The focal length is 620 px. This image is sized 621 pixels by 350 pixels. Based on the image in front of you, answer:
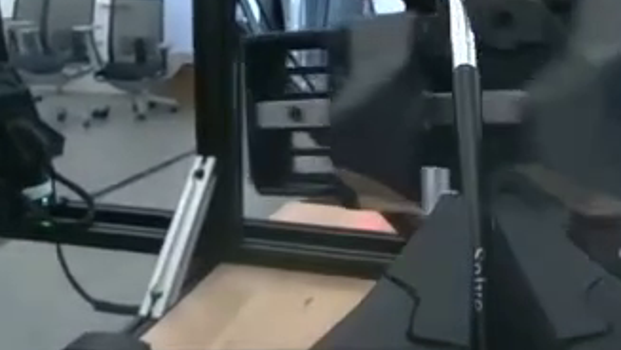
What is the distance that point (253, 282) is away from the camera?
1.956ft

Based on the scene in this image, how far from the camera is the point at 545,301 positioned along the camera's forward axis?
0.220ft

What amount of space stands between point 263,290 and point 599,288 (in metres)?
0.524

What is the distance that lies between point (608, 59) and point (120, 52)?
4547mm

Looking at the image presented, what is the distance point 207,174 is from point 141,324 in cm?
14.1

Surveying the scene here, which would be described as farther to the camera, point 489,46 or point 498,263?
point 489,46

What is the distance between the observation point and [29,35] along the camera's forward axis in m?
4.295

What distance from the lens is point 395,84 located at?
0.554 feet

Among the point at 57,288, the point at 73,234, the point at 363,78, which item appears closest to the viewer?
the point at 363,78

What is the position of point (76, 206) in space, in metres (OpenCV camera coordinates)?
(-0.244, 0.031, 0.715)

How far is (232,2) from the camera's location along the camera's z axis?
0.557m

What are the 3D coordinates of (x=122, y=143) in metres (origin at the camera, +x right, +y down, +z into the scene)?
(-1.166, -0.212, 4.174)

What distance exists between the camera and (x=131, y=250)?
670 millimetres

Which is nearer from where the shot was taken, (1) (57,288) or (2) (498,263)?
(2) (498,263)

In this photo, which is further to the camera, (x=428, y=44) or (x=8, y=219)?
(x=8, y=219)

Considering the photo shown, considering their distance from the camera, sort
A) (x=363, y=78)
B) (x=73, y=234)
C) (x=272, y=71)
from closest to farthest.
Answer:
(x=363, y=78) < (x=272, y=71) < (x=73, y=234)

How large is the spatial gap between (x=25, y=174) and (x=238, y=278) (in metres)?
0.259

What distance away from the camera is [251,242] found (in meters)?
0.642

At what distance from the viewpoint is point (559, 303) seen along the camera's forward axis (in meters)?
0.066

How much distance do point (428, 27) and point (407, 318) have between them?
130 millimetres

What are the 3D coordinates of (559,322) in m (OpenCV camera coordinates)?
(0.026, 0.016, 0.063)

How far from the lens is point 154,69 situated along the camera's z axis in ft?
14.655

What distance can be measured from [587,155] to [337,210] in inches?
23.49
